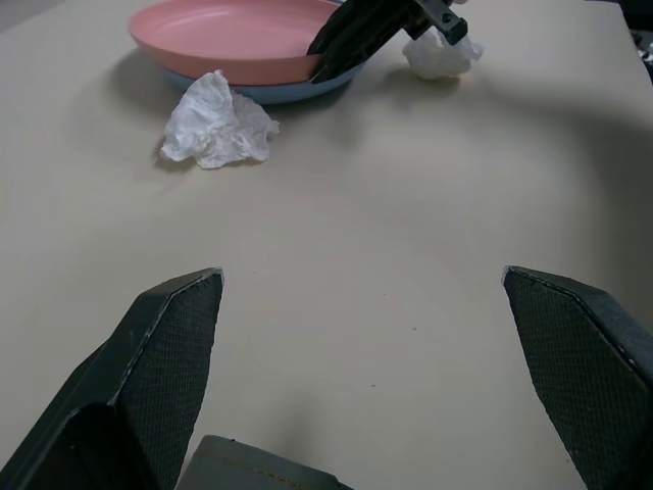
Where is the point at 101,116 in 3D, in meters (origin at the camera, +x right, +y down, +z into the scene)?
(-0.170, -0.099, 0.302)

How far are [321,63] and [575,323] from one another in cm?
25.6

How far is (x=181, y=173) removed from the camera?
259 mm

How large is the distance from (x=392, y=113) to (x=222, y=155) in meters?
0.13

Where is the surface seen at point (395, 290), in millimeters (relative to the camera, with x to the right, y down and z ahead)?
(34, 21, 198)

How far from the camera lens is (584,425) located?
71 mm

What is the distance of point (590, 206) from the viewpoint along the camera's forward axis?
0.24m

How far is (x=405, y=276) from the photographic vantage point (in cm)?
20.4

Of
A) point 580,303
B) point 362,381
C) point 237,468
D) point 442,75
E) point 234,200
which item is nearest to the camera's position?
point 580,303

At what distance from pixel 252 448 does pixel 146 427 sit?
9.5cm

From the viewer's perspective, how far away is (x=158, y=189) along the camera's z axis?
0.814 feet

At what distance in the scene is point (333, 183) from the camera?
0.832 ft

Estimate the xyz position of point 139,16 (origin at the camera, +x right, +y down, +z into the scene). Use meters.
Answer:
(-0.157, -0.194, 0.334)

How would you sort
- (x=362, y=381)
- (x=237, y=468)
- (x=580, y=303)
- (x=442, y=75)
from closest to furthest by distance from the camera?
(x=580, y=303), (x=237, y=468), (x=362, y=381), (x=442, y=75)

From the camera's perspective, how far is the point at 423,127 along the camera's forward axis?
0.30 m

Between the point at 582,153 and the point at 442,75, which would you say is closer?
the point at 582,153

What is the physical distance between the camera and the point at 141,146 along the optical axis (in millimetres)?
277

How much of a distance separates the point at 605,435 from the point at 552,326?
0.02 meters

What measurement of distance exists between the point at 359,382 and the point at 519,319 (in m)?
0.09

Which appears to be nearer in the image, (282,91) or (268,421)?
(268,421)

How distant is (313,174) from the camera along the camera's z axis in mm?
260

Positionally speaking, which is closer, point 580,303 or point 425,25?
point 580,303

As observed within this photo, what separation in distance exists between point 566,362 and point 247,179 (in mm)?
214
